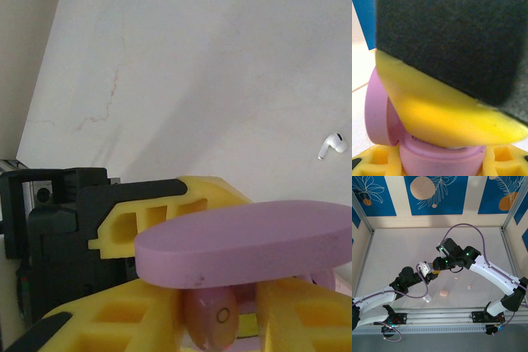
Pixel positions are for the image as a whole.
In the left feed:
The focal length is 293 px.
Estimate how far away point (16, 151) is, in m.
0.62
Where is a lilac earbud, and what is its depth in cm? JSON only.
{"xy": [209, 323], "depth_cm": 7.5}
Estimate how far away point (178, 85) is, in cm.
40.1
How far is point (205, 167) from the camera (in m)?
0.38
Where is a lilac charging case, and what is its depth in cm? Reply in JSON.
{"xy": [251, 241], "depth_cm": 6.1}
